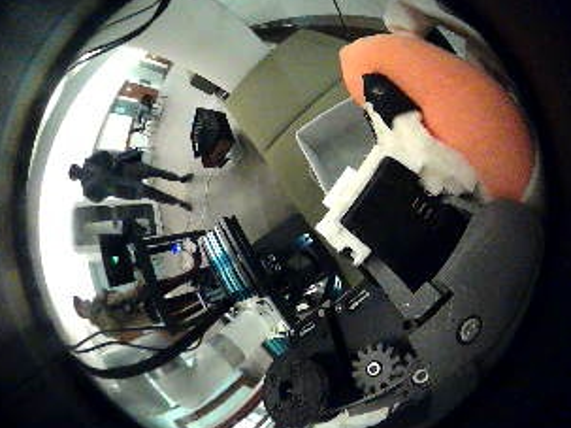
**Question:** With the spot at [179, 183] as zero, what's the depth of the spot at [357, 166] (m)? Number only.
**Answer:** -1.596

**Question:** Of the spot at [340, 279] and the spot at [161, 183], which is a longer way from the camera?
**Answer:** spot at [161, 183]

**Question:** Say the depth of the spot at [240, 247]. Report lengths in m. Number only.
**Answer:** 0.373

